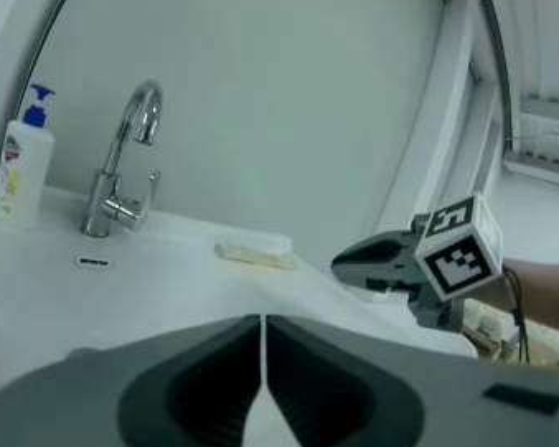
Q1. When you look at this picture and think about how far things are from the camera, which would you say is nearer, the spot at (x=246, y=180) or the spot at (x=431, y=132)? Tell me briefly.
A1. The nearer one is the spot at (x=246, y=180).

Q2. What distance separates the spot at (x=475, y=272) from the tap at (x=114, y=200)? Tell me briefly.
A2. Around 18.5in, point to point.

Q3. I'd like the distance from the camera to the tap at (x=114, y=200). Tell me briefly.
A3. About 13.5in.

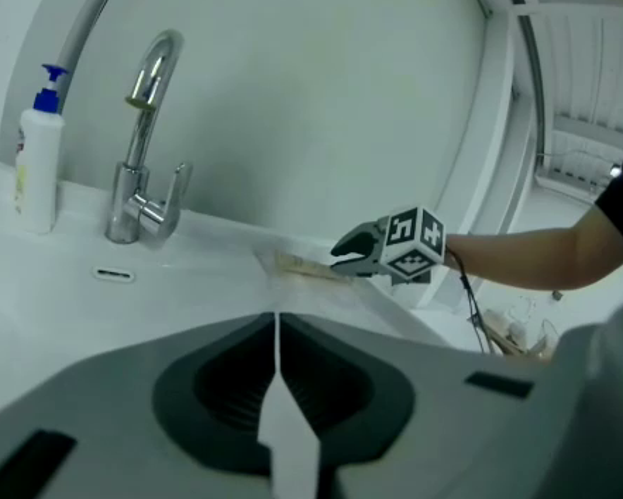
Q4. When you look at this picture and think about how far things are from the camera, which would you say is nearer, the spot at (x=448, y=55) or the packet at (x=302, y=267)? Tell me briefly.
A4. The nearer one is the packet at (x=302, y=267).

Q5. What distance separates the packet at (x=302, y=267) from the spot at (x=89, y=148)? Tell me briefly.
A5. Around 20.3in, point to point.

Q6. I'd like the distance from the camera to the spot at (x=89, y=148). Tell me briefly.
A6. About 10.2in.

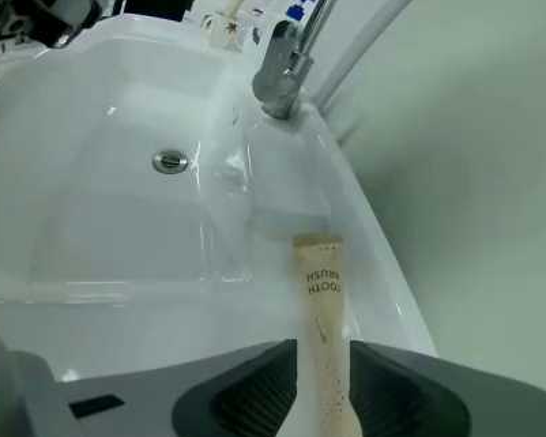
Q7. When you look at this picture and think about how far things are from the camera, which would you say is nearer, the spot at (x=154, y=162) or the spot at (x=338, y=341)? Tell me briefly.
A7. The nearer one is the spot at (x=338, y=341).

Q8. What distance separates the packet at (x=323, y=326) from the spot at (x=260, y=82)? Tell me briefly.
A8. Around 12.5in, point to point.

Q9. I'd like the distance from the camera to the packet at (x=323, y=326). Tell me briefly.
A9. About 6.2in.

